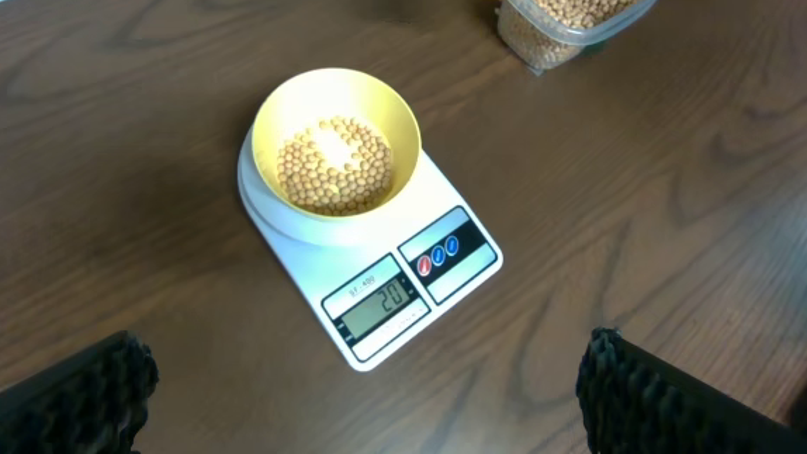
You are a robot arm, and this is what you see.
Query: Tell me the sideways distance I'd have to cover to line up with the scale seen at x=384, y=276. Round it.
Result: Right 0.01 metres
Query: Along the gripper's forward direction, how far do the fingertips have left to the scale seen at x=384, y=276? Round it.
Result: ~0.22 metres
Query: distance left right from fingers to the yellow bowl seen at x=331, y=93? Round it.
Result: Left 0.03 metres
Query: how far till the fingertips are even with the yellow bowl seen at x=331, y=93
Round it.
Result: ~0.29 metres
